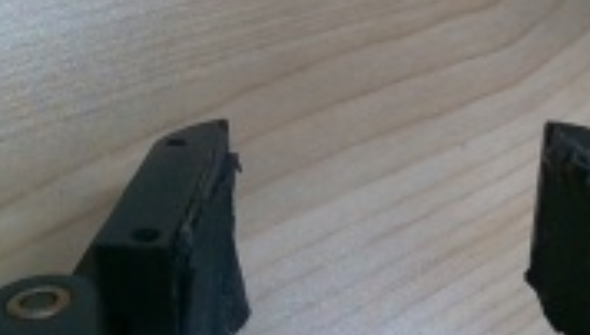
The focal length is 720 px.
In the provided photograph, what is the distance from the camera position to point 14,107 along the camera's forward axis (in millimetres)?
116

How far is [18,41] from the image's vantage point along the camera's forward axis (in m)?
0.116

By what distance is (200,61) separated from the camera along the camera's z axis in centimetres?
13.0

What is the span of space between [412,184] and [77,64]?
0.071m

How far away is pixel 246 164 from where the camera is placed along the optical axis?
135mm

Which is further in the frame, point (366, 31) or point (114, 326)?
point (366, 31)

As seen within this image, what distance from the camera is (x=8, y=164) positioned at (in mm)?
116

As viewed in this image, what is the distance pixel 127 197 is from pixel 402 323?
3.29 inches

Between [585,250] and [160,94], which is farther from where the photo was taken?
[160,94]

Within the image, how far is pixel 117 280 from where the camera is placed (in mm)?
76

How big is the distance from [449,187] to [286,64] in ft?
0.151

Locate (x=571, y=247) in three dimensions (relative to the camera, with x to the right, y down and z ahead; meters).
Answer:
(0.036, 0.010, 0.093)

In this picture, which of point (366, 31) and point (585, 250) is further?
point (366, 31)

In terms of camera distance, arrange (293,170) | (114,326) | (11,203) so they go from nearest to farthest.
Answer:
(114,326) → (11,203) → (293,170)

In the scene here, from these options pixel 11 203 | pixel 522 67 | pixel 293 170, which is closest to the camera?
pixel 11 203

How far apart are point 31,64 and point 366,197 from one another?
0.223 ft

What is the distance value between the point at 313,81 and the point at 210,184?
5.6cm

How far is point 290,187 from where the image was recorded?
0.455 feet

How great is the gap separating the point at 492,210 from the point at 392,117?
0.112 ft

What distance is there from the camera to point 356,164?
14.5 cm

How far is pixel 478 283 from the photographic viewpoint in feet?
0.525

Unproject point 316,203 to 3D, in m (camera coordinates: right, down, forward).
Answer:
(0.004, 0.007, 0.141)

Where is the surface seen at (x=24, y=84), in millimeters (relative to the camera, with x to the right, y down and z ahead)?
(-43, -13, 117)
